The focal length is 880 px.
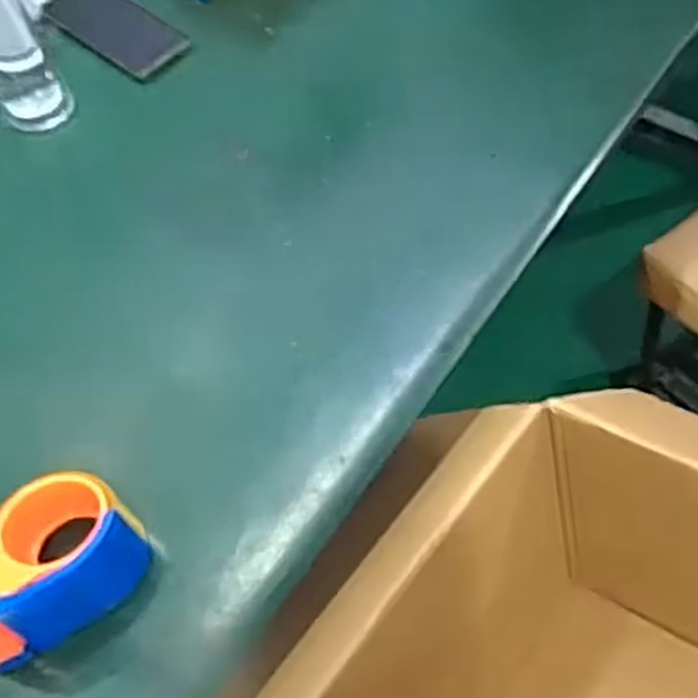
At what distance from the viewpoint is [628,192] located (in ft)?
5.393

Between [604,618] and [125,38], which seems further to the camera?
[125,38]

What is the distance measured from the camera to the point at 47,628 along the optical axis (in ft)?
2.214

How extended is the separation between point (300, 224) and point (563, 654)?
0.570 metres

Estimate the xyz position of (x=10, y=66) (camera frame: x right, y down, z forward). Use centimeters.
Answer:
(-31.0, -26.2, 92.5)

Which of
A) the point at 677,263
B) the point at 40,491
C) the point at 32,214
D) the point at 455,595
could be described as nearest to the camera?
the point at 40,491

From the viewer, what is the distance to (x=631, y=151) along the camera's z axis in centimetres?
163.9

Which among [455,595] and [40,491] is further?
[455,595]

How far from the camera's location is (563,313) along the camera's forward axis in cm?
168.7

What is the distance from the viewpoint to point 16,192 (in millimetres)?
958

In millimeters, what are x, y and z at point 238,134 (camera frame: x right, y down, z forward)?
(-113, -231, 1028)

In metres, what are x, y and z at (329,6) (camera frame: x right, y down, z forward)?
(-0.013, -0.385, 1.055)

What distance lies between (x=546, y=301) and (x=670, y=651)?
2.989 feet

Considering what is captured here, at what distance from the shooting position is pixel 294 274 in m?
1.078

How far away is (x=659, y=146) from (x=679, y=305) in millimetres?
687

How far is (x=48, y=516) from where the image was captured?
70.2 centimetres

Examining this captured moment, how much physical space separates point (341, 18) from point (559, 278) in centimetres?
76.5

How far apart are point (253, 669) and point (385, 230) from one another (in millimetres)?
586

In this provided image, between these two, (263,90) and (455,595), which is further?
(263,90)

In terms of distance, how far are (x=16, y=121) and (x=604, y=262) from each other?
3.493 ft

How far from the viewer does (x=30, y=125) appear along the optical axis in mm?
997

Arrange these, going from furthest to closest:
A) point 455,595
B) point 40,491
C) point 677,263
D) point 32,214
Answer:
point 677,263, point 32,214, point 455,595, point 40,491

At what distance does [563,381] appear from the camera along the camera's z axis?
1668 millimetres
